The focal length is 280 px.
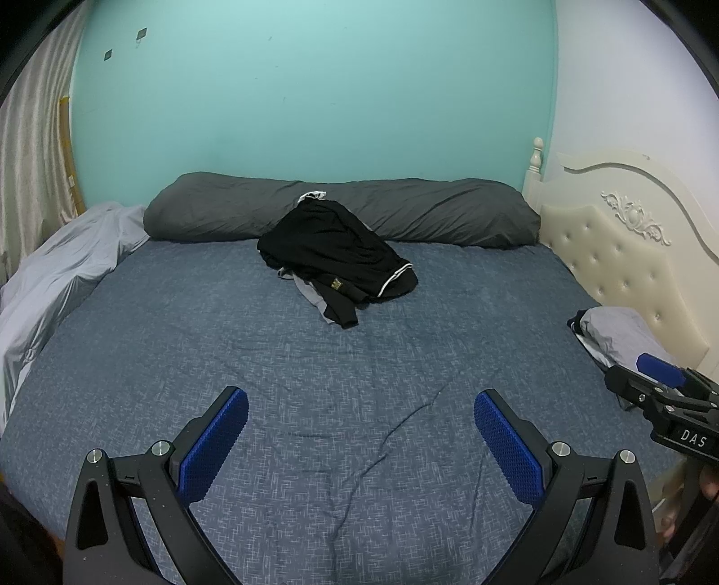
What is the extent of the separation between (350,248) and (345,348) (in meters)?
0.350

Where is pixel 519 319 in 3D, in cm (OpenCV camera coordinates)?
(49.0, 4.4, 75.4)

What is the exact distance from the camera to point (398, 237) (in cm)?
108.9

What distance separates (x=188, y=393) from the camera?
466 millimetres

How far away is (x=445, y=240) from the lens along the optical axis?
3.636 feet

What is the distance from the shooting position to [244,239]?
1012 mm

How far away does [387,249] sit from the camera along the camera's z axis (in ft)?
2.916

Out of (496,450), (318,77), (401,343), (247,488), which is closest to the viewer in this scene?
(496,450)

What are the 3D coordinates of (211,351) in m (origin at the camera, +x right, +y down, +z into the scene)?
(-0.345, 0.108, 0.567)

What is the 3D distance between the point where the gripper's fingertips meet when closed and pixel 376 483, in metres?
0.353

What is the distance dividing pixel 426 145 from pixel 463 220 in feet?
1.415

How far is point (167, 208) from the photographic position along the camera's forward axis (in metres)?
0.905

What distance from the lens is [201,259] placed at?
0.893m

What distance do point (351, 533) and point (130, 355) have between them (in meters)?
0.631

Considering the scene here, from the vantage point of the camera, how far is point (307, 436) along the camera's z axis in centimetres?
44.4

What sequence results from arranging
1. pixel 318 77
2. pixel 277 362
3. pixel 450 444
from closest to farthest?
pixel 450 444, pixel 277 362, pixel 318 77

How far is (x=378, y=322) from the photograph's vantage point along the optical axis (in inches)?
27.71

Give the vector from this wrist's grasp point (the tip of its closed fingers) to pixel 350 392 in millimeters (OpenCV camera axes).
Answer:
(-20, 137, 396)

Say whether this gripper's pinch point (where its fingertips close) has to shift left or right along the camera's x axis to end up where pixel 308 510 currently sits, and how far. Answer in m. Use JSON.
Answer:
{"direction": "left", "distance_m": 0.080}

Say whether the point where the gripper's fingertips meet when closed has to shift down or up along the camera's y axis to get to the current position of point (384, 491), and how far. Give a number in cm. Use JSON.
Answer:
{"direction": "down", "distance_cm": 25.9}

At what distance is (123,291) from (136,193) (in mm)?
864

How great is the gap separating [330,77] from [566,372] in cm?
143.1

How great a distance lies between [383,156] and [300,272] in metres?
0.763

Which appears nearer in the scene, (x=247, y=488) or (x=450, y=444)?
(x=247, y=488)

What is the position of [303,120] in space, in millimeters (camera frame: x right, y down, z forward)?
(-263, -847, 1044)

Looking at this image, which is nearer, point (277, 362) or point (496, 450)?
point (496, 450)

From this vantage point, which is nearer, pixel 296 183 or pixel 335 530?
pixel 335 530
